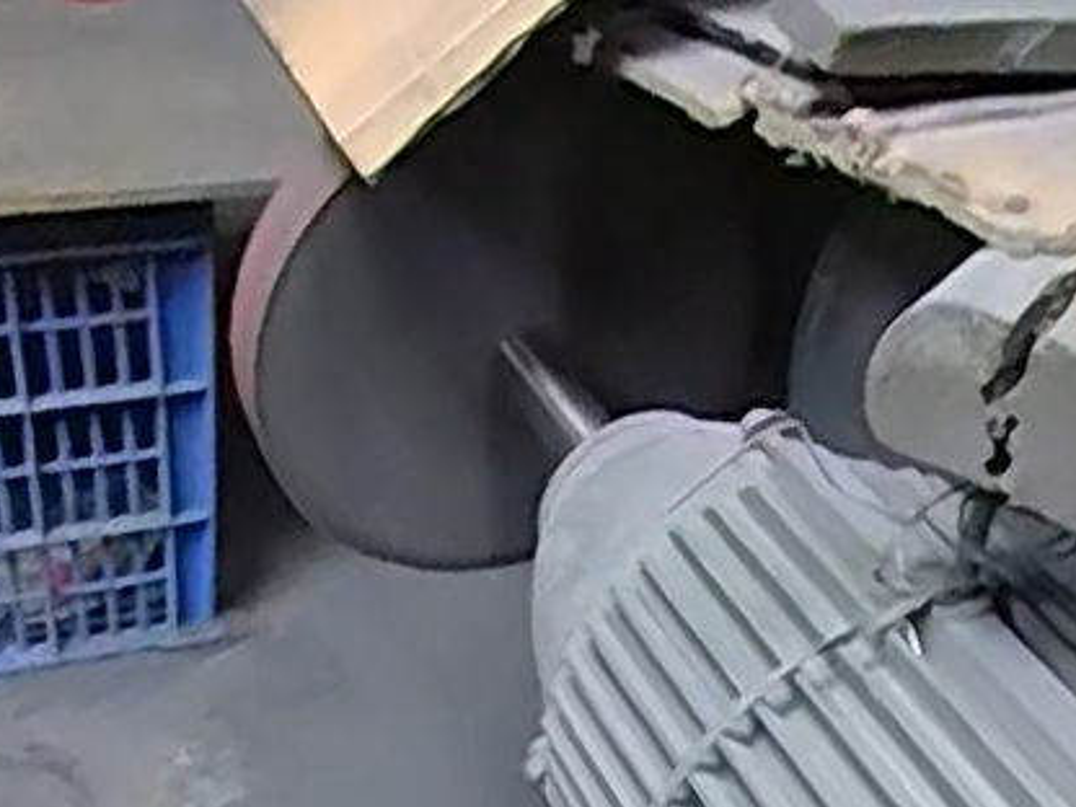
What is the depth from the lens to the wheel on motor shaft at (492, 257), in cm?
91.0
